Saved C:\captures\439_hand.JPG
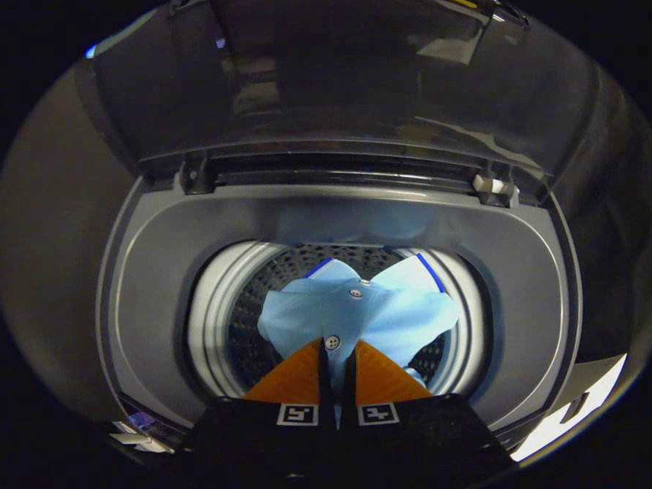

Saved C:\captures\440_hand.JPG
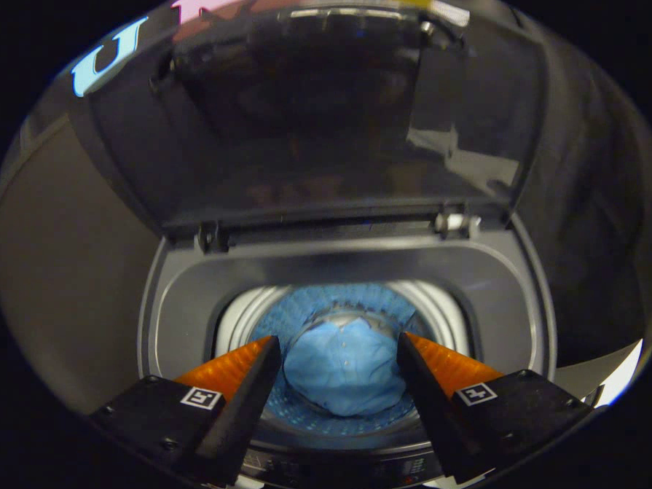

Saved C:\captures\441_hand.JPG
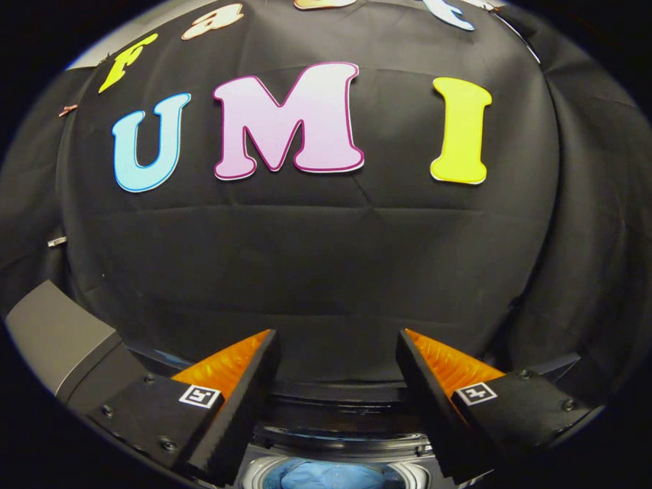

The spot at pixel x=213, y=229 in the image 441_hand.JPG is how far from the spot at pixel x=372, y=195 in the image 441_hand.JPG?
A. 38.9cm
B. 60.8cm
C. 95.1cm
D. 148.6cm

A. 38.9cm

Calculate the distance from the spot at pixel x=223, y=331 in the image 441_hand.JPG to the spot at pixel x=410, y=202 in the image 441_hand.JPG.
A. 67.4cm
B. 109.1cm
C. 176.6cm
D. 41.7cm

A. 67.4cm

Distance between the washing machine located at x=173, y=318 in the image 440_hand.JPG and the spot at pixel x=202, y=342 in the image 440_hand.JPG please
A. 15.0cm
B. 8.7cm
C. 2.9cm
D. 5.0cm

D. 5.0cm

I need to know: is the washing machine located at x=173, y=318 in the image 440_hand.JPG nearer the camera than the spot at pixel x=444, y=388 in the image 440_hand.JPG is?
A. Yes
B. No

B. No

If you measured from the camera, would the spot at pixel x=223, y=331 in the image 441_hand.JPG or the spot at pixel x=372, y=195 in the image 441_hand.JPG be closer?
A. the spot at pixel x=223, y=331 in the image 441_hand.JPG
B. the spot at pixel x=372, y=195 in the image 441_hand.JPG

B. the spot at pixel x=372, y=195 in the image 441_hand.JPG

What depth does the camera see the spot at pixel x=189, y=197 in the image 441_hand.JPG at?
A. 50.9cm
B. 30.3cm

A. 50.9cm

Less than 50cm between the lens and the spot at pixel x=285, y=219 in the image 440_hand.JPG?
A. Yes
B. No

A. Yes

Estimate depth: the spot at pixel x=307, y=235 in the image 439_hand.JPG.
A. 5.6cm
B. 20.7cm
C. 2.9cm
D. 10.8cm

B. 20.7cm

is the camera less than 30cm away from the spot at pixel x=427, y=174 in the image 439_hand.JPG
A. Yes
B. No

A. Yes

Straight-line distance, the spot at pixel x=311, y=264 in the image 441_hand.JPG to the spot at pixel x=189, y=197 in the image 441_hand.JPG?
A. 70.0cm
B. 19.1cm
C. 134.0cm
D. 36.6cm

D. 36.6cm

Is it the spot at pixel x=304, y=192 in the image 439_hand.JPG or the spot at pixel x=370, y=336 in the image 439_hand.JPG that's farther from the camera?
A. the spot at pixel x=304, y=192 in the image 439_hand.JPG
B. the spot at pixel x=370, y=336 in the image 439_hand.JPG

A. the spot at pixel x=304, y=192 in the image 439_hand.JPG

